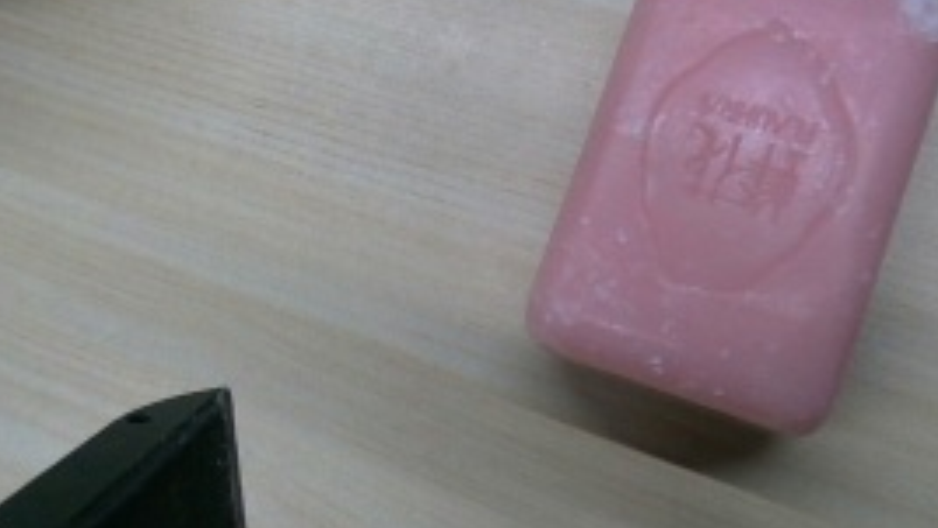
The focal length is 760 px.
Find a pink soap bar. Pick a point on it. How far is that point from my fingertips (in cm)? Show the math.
Where the fingertips would meet: pixel (590, 425), depth ≈ 11.2 cm
Pink soap bar: pixel (736, 194), depth ≈ 11.9 cm
Ahead = object depth − fingertip depth = 11.9 − 11.2 = 0.7 cm
Right of the fingertips ≈ 2.4 cm
Down from the fingertips ≈ -3.6 cm
Total distance = √(ahead² + right² + down²) = √(0.7² + 2.4² + (-3.6)²) = 4.4 cm
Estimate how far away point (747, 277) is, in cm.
11.8
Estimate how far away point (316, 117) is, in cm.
16.3
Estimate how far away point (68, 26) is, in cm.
17.3
